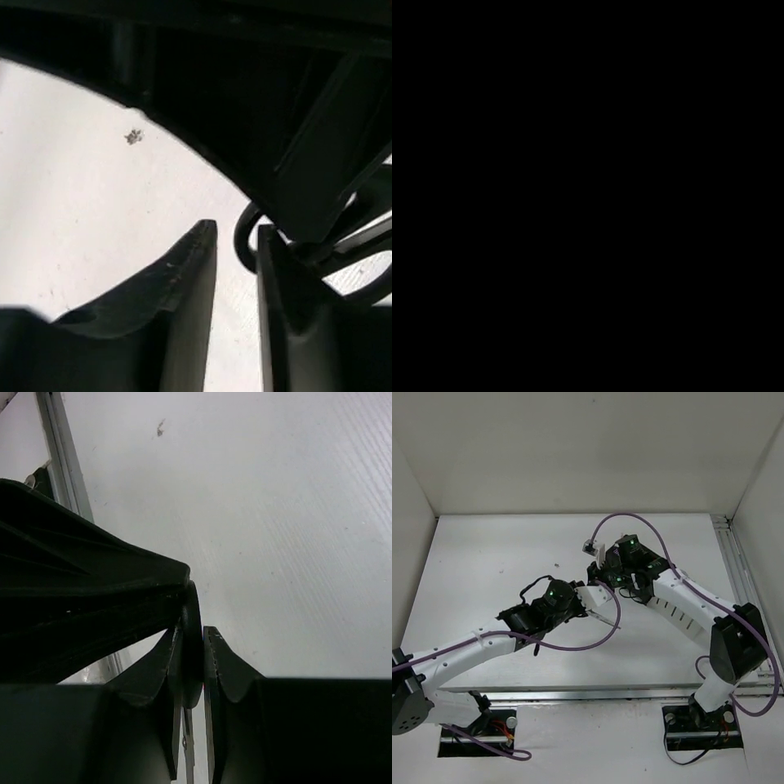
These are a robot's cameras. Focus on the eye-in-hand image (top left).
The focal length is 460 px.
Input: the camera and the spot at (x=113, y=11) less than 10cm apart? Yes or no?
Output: Yes
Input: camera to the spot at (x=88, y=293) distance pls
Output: Approximately 47.6cm.
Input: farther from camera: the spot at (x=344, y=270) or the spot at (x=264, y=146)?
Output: The spot at (x=344, y=270) sits farther back.
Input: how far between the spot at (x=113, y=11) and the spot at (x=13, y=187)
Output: I get 53.4cm.
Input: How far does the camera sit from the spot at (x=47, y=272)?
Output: Roughly 51.9cm.
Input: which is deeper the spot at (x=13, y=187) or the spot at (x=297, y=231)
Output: The spot at (x=13, y=187) sits farther back.
